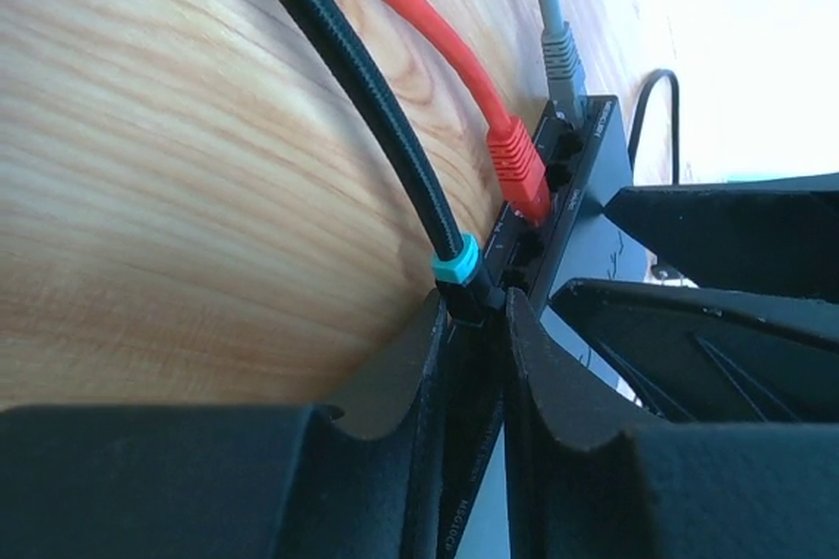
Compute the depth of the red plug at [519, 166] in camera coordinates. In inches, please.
Approximately 6.3in.

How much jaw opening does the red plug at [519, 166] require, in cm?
Best guess: 1.4cm.

